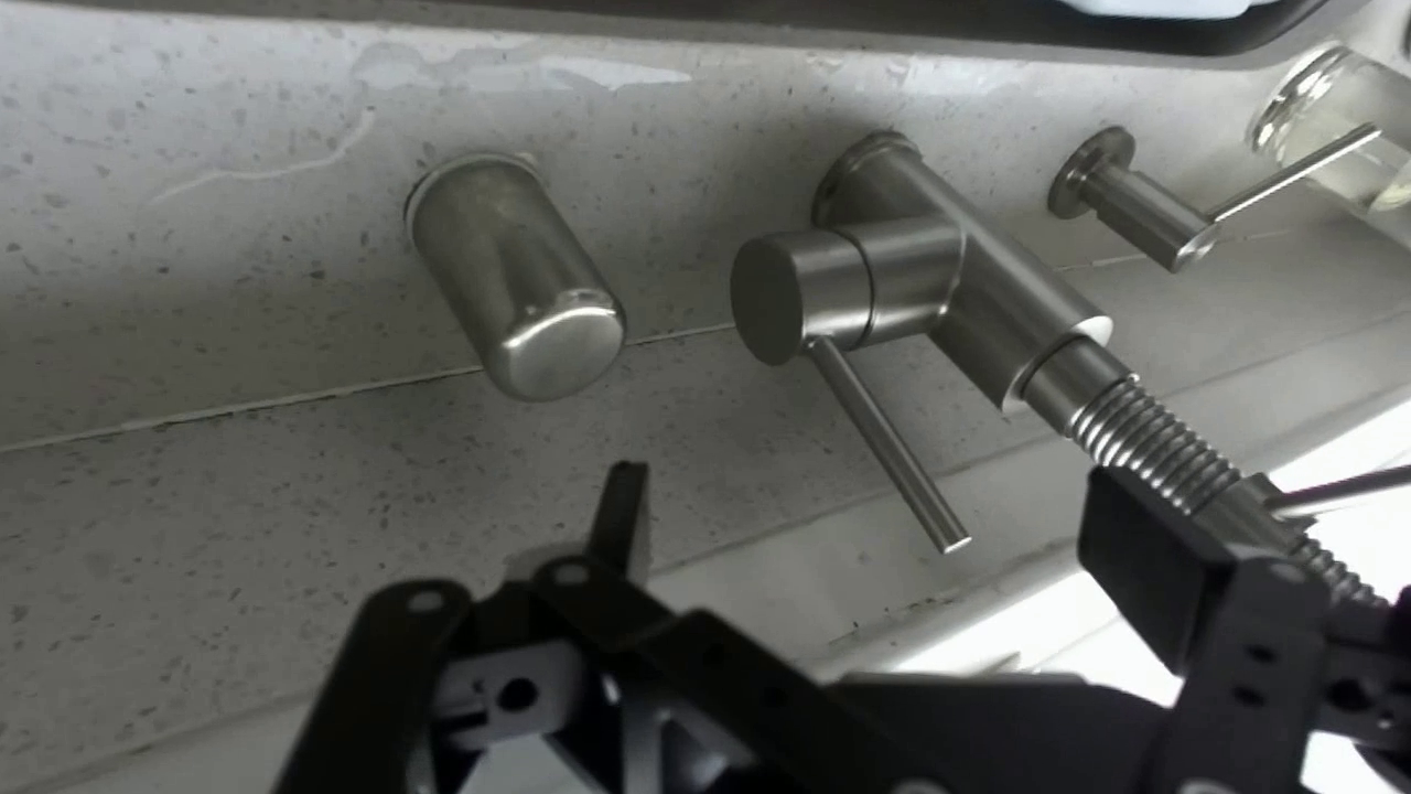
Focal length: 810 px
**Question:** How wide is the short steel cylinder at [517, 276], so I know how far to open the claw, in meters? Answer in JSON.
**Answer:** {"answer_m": 0.040}

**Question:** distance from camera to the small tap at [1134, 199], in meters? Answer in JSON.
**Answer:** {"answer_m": 0.401}

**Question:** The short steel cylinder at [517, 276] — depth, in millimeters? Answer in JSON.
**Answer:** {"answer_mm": 215}

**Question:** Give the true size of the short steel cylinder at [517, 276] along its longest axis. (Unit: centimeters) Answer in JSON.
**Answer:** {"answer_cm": 7.7}

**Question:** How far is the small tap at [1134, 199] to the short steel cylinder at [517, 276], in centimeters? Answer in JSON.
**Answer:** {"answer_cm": 32.7}

